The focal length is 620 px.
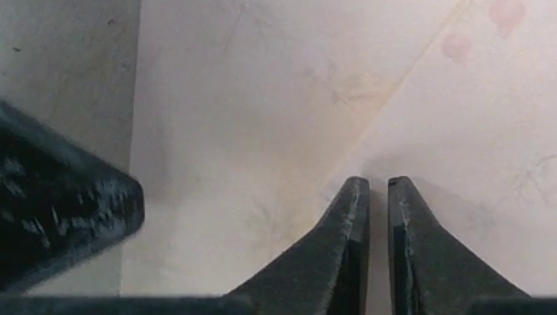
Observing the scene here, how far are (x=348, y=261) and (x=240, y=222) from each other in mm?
53

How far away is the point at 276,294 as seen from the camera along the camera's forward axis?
0.300 ft

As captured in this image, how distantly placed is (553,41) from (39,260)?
124 millimetres

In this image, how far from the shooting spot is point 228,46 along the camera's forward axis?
0.517ft

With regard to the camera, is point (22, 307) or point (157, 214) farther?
point (157, 214)

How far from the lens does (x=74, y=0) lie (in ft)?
0.544

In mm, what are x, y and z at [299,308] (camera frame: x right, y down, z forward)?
(3, 20, 85)

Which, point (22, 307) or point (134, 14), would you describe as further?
point (134, 14)

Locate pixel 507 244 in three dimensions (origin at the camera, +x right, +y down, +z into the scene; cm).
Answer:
(5.6, 2.2, 14.6)

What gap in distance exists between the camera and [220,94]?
0.158 meters

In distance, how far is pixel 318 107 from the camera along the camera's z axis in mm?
154

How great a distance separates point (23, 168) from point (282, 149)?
59 millimetres

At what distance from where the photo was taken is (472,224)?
0.148 metres

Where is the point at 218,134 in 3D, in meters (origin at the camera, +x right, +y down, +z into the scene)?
(-0.014, -0.006, 0.158)

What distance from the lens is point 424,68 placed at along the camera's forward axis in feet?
0.490

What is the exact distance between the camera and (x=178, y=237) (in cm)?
16.0

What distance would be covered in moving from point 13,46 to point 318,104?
0.262 ft

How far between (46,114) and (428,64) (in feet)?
0.320

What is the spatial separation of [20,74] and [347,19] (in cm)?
8.4

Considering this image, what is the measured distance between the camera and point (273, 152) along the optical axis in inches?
6.13

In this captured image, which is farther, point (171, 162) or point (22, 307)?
point (171, 162)
